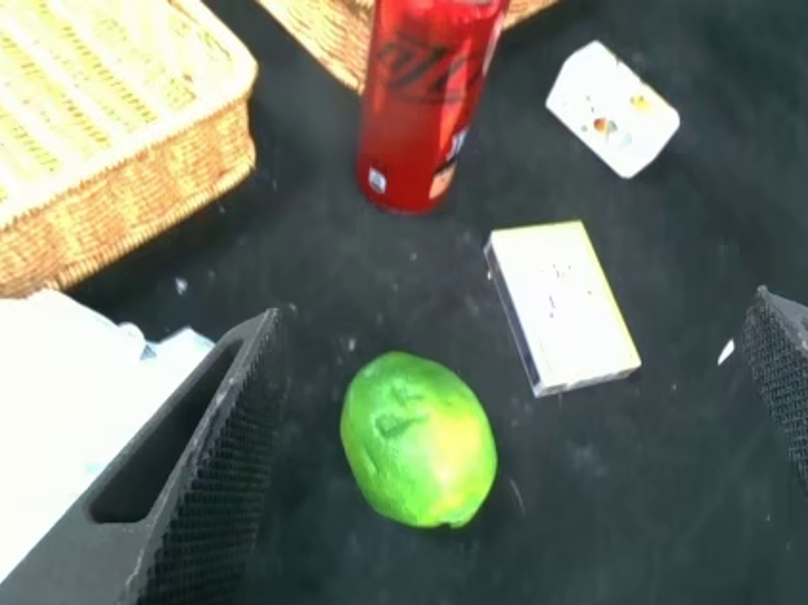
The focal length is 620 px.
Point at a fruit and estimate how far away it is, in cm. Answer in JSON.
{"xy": [416, 441], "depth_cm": 25.3}
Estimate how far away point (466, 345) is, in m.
0.344
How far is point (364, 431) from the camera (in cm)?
26.0
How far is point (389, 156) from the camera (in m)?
0.333
